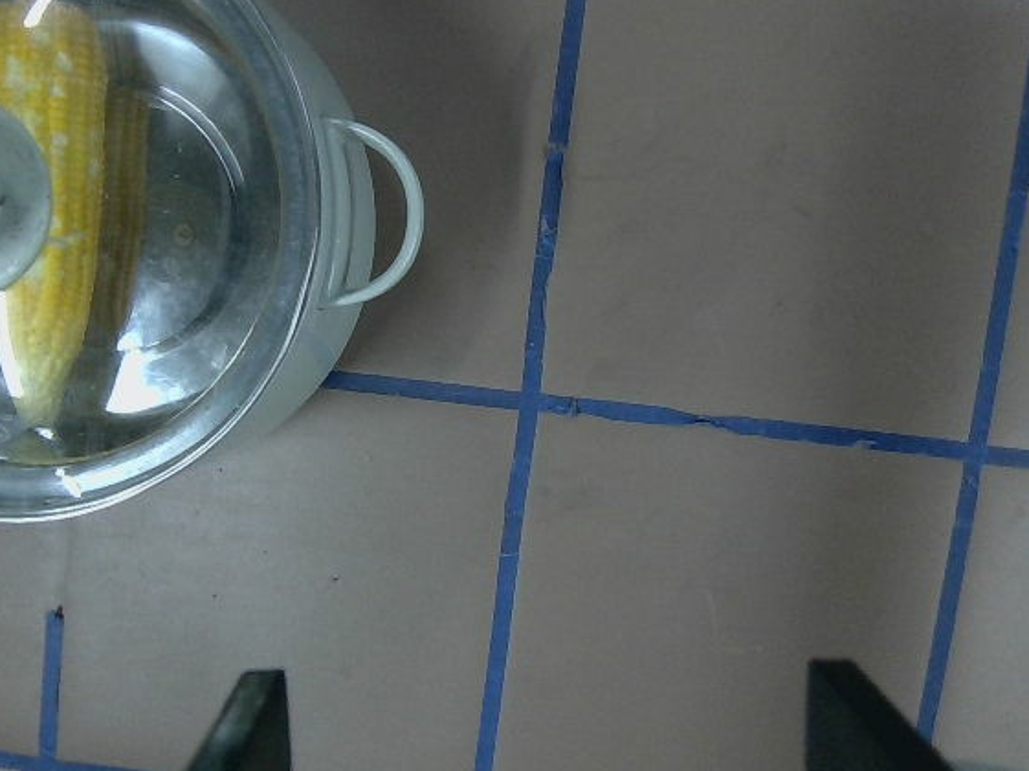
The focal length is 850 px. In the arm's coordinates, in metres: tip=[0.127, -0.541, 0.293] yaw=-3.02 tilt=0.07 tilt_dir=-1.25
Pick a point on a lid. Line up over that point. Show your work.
Lid: at (182, 283)
Spot straight below the gripper: (510, 457)
Gap right in the picture ≈ -0.158 m
Gap up in the picture ≈ 0.094 m
Picture right, in the arm's axes = (cos(yaw), sin(yaw)) = (cos(-3.02), sin(-3.02)) = (-0.993, -0.121)
Picture up, in the arm's axes = (-sin(yaw), cos(yaw)) = (0.121, -0.993)
Move = gap right * picture right + gap up * picture up = -0.158 * (-0.993, -0.121) + 0.094 * (0.121, -0.993) = (0.168, -0.074) m
New position = tip + move = (0.127, -0.541) + (0.168, -0.074) = (0.295, -0.615) m
Length of the move = sqrt(0.168^2 + (-0.074)^2) = 0.184 m
Lined up to begin with (within 0.02 m)? 0.184 >= 0.02, so no
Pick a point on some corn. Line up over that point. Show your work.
Corn: at (66, 246)
Spot straight below the gripper: (510, 457)
Gap right in the picture ≈ -0.190 m
Gap up in the picture ≈ 0.107 m
Picture right, in the arm's axes = (cos(yaw), sin(yaw)) = (cos(-3.02), sin(-3.02)) = (-0.993, -0.121)
Picture up, in the arm's axes = (-sin(yaw), cos(yaw)) = (0.121, -0.993)
Move = gap right * picture right + gap up * picture up = -0.190 * (-0.993, -0.121) + 0.107 * (0.121, -0.993) = (0.202, -0.083) m
New position = tip + move = (0.127, -0.541) + (0.202, -0.083) = (0.329, -0.624) m
Length of the move = sqrt(0.202^2 + (-0.083)^2) = 0.218 m
Lined up to begin with (within 0.02 m)? 0.218 >= 0.02, so no
